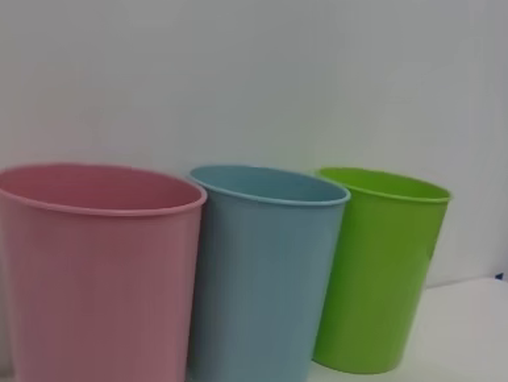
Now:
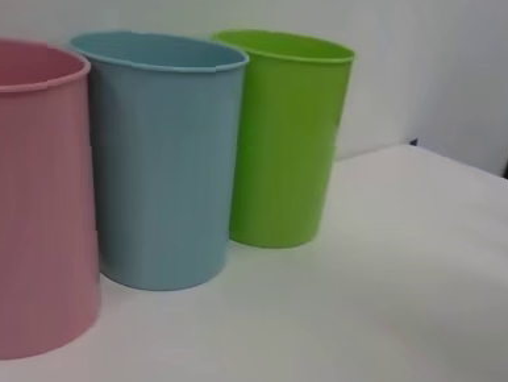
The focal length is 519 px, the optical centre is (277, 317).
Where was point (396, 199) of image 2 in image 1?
[483, 333]
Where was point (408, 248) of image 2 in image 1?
out of view
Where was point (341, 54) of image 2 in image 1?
[438, 194]
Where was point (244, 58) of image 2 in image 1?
[346, 195]
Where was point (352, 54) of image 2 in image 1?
[448, 195]
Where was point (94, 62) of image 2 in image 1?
[210, 192]
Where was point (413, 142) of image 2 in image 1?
[499, 277]
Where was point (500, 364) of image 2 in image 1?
out of view
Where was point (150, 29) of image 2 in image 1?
[260, 165]
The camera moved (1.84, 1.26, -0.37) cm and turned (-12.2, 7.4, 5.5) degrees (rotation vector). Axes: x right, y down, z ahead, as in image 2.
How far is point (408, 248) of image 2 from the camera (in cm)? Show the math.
Same point in image 1: out of view, so can't triangulate
Depth by eye ≈ 69.8 cm
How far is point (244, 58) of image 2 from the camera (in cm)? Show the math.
Same point in image 1: (346, 195)
Lens distortion: small
With the camera's turn undone = (346, 195) rotated by (12.2, -7.4, -5.5) degrees = (263, 68)
Disparity in x = 263 − 244 = 19 px
Pixels from centre = 263 − 277 = -14 px
Depth = (focal length × move right − pixels from centre × move ahead) ÷ disparity = (519 × 1.84 − (-14) × (-0.37)) ÷ 19 = (954.96 − 5.18) ÷ 19 = 949.78 ÷ 19 = 50.0 cm
